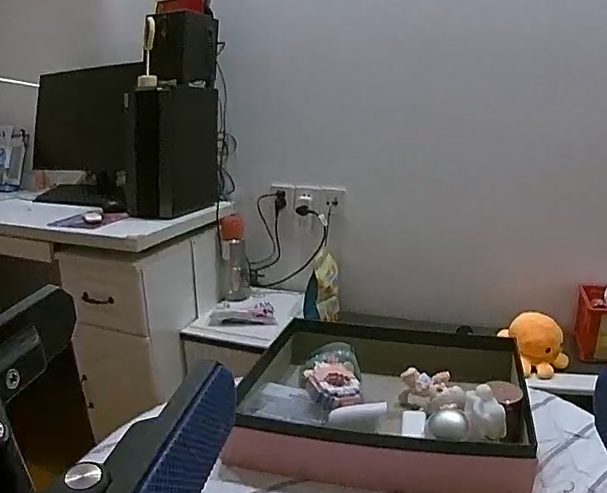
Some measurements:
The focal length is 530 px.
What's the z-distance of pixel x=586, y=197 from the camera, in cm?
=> 135.4 cm
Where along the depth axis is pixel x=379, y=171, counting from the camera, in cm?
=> 154.7 cm
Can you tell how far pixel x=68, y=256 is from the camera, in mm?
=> 1327 mm
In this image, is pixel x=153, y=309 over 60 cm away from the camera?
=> Yes
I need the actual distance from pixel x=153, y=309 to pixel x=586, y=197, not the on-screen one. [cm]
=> 123.8 cm
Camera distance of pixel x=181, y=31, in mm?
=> 1377 mm
